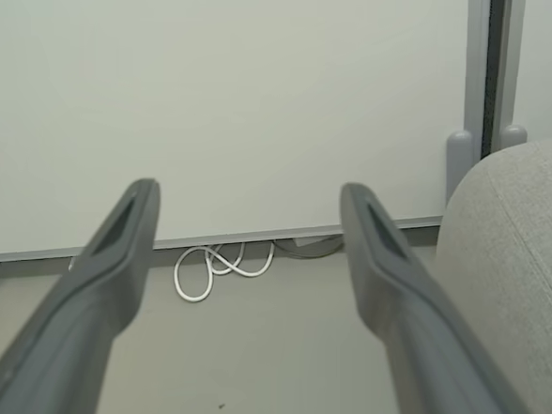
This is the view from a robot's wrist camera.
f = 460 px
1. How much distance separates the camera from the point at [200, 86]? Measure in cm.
73.6
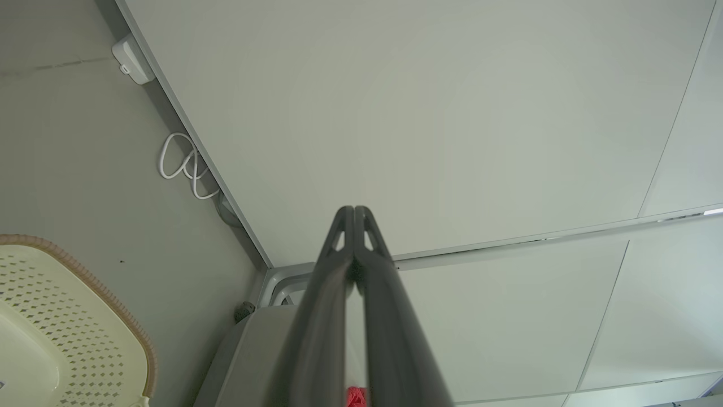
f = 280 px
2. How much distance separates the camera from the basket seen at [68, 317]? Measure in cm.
36.7
